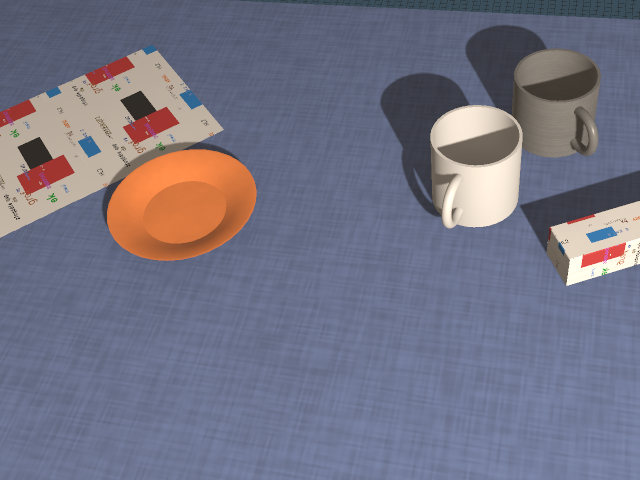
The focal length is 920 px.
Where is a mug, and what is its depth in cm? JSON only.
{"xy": [557, 118], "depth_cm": 95.4}
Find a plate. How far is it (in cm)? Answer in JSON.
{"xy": [181, 205], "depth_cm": 100.7}
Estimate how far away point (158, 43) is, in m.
1.21
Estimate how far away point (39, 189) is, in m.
1.05
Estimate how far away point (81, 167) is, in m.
1.07
